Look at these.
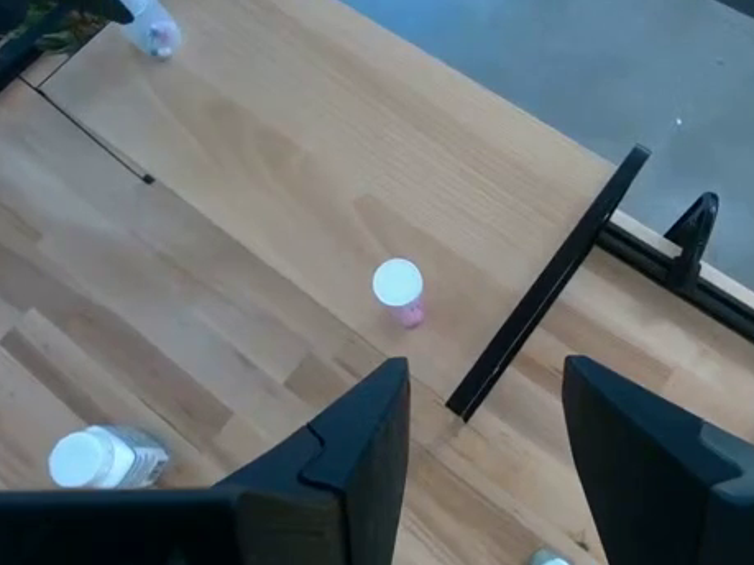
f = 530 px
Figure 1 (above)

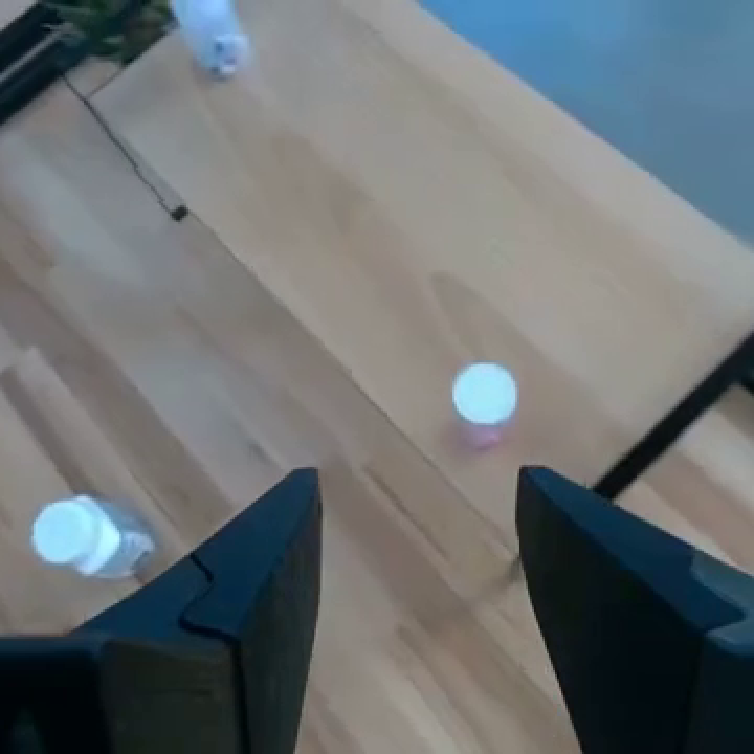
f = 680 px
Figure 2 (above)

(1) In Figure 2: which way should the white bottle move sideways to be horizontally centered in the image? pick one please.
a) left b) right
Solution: b)
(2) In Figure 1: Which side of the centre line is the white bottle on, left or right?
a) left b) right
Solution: a)
